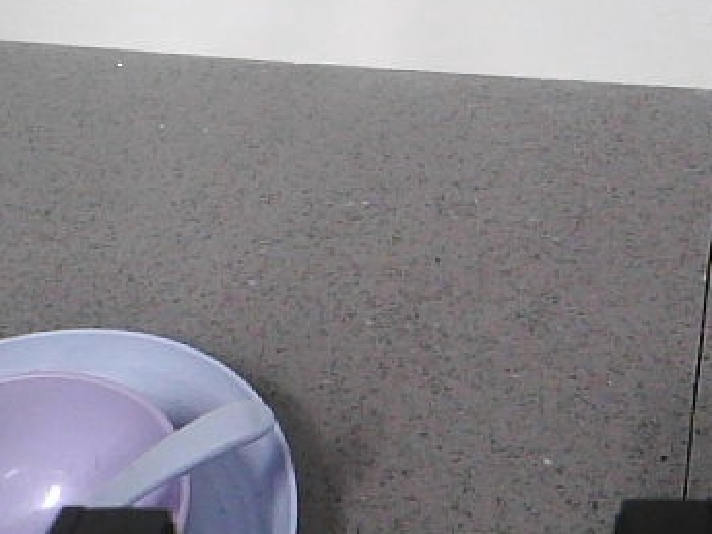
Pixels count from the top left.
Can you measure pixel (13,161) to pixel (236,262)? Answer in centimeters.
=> approx 18.8cm
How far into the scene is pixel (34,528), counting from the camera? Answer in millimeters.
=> I'd estimate 404mm.
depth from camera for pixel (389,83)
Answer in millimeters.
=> 652mm.
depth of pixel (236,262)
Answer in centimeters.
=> Maybe 53.0cm.
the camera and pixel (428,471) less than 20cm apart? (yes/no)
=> No
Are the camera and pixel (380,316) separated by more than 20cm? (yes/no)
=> Yes
